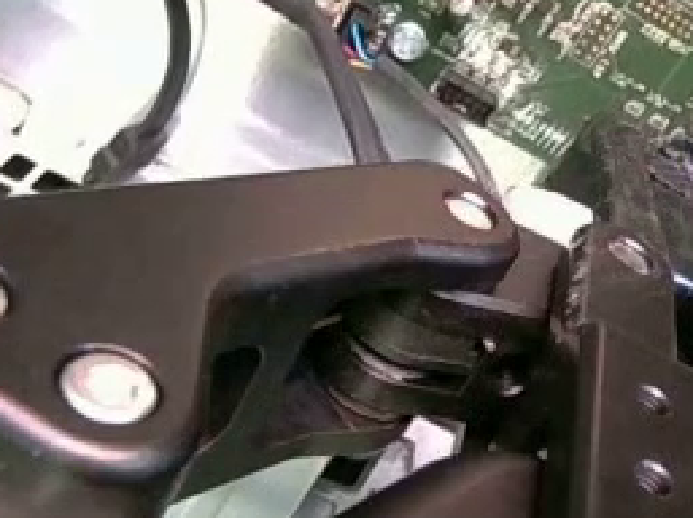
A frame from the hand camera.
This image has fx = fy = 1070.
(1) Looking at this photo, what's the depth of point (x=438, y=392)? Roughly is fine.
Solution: It's roughly 12 centimetres from the lens.
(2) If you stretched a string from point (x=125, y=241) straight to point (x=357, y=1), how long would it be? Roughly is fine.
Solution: Best guess: 14 centimetres.
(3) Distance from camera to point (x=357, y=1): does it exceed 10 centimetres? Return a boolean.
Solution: True
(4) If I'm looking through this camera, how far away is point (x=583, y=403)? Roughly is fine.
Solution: Around 9 centimetres.
